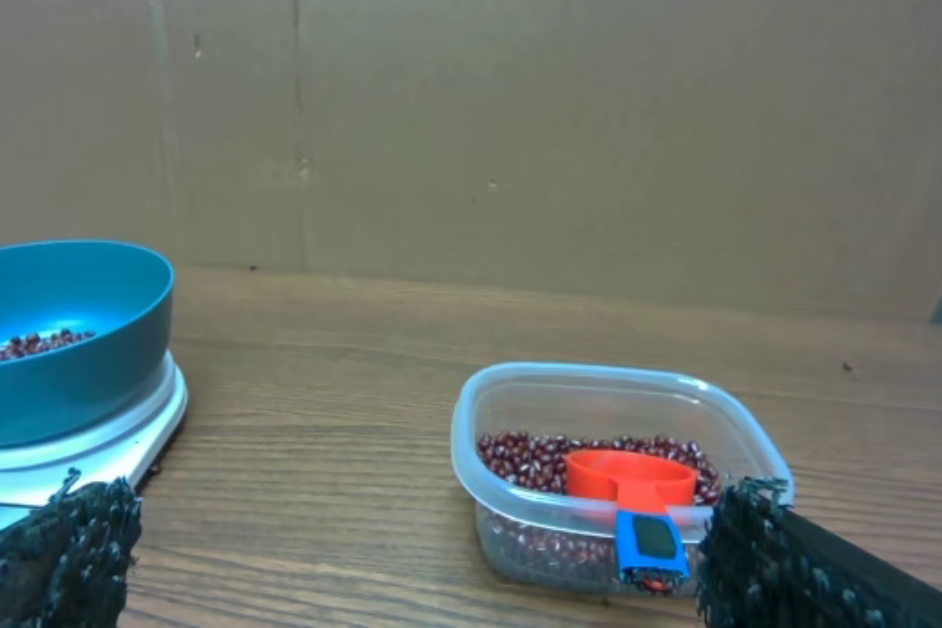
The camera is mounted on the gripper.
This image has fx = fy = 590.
the orange scoop seen at 633,485 forward separation from the fingertips along the tool axis: 13.4 centimetres
lateral correction for the orange scoop seen at 633,485: right
